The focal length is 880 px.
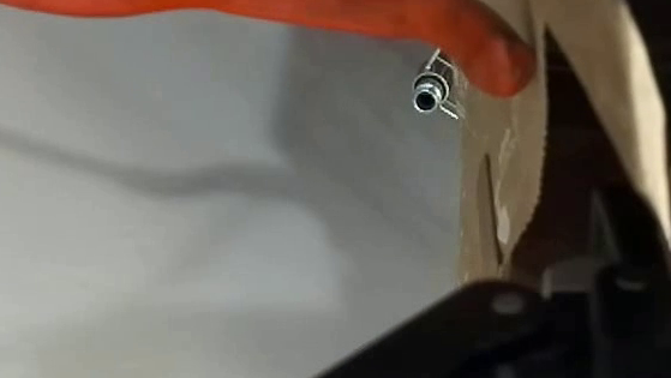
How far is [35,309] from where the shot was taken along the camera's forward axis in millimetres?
499

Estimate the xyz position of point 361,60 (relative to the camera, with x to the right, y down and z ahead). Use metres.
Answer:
(0.031, -0.144, 0.986)

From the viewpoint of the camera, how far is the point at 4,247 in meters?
0.514

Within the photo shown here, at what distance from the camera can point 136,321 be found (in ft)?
1.762

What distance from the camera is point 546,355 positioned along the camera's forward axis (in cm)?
12.1

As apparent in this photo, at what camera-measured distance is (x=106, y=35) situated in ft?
2.324

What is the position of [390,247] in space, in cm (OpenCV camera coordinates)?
(4.9, 5.0, 75.9)

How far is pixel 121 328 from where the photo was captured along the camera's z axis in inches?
20.74

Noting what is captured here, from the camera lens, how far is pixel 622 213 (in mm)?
146

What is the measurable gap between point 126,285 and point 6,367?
0.319ft

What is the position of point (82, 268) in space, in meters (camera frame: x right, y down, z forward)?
(-0.142, 0.045, 0.538)

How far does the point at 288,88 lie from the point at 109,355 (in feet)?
1.259

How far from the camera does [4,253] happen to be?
0.512 m

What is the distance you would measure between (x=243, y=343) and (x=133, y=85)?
22.6 cm

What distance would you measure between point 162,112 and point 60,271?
0.638 feet

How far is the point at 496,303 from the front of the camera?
0.417 ft

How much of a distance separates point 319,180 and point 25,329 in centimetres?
32.2

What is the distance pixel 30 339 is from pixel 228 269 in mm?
156
